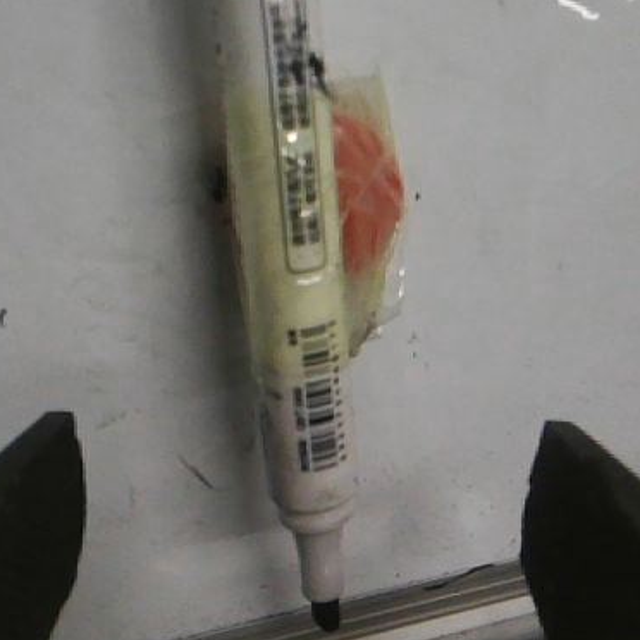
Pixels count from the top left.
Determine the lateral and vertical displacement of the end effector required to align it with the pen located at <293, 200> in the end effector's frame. left: 0.2 centimetres; up: 3.4 centimetres
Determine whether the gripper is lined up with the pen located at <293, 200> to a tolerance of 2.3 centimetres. no
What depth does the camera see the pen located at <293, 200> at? 12.2 centimetres
